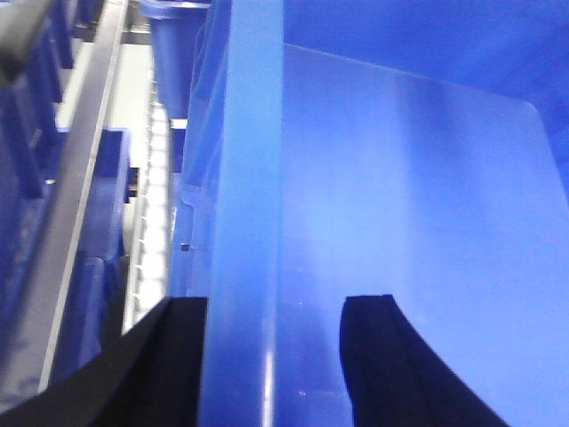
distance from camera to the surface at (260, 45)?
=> 14.6 cm.
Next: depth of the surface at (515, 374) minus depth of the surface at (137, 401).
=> 20.1 cm.
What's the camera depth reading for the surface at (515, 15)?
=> 35.5 cm.
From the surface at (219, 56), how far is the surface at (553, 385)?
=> 31.0 cm.
